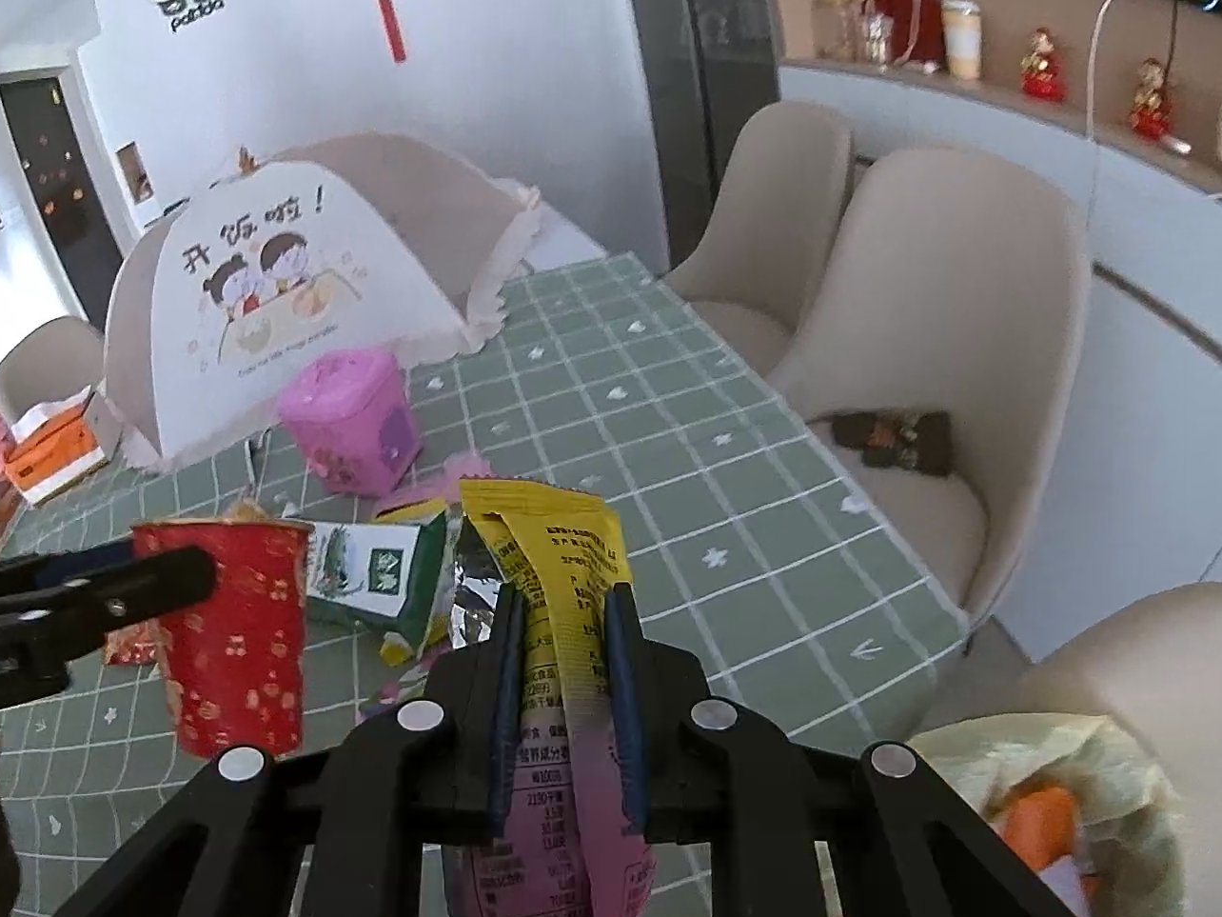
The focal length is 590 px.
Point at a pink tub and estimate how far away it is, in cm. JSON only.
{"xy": [350, 421], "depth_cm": 38.3}
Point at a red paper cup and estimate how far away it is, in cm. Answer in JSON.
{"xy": [228, 657], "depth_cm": 16.6}
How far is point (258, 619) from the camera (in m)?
0.174
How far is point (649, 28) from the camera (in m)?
1.586
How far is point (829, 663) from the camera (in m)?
0.272
